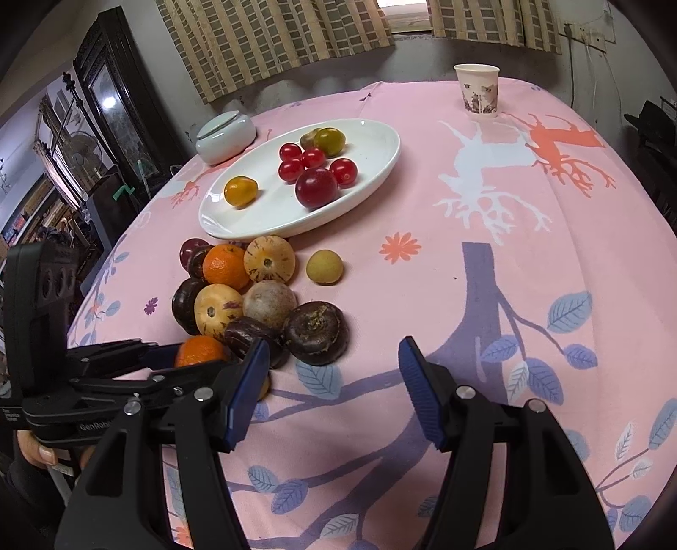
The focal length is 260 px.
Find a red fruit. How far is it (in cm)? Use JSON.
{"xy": [316, 186], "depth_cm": 22.7}
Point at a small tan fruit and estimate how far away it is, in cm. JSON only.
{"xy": [323, 268], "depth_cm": 19.1}
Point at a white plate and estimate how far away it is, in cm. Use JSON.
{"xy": [372, 144], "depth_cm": 29.8}
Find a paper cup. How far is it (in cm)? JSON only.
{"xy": [478, 81], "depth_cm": 24.7}
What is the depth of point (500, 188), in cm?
20.2
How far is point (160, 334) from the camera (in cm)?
22.9
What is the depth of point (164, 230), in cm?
36.6
